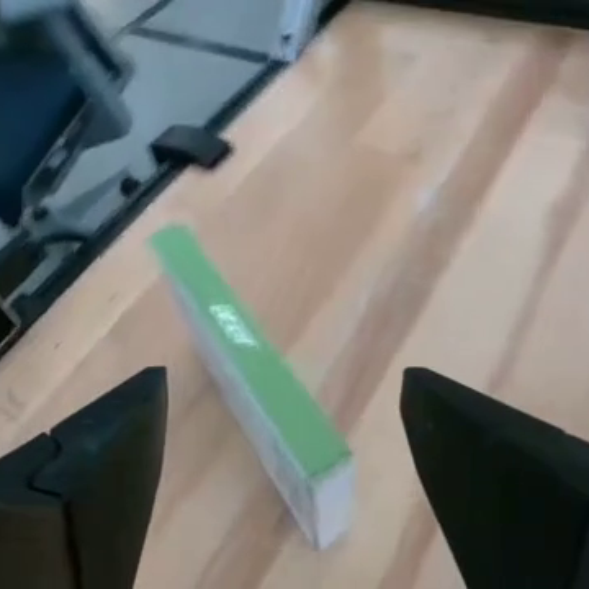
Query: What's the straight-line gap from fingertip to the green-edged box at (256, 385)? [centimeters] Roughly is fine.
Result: around 6 centimeters
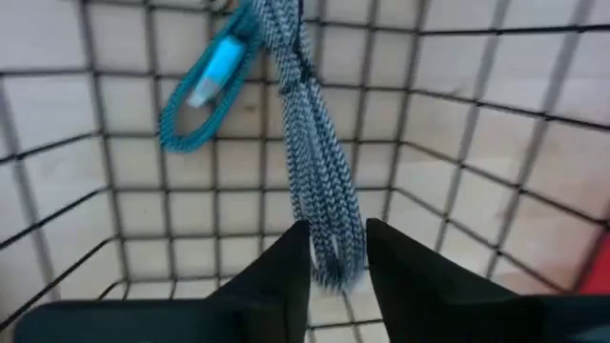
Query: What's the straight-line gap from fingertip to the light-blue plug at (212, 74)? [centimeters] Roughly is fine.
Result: around 8 centimeters
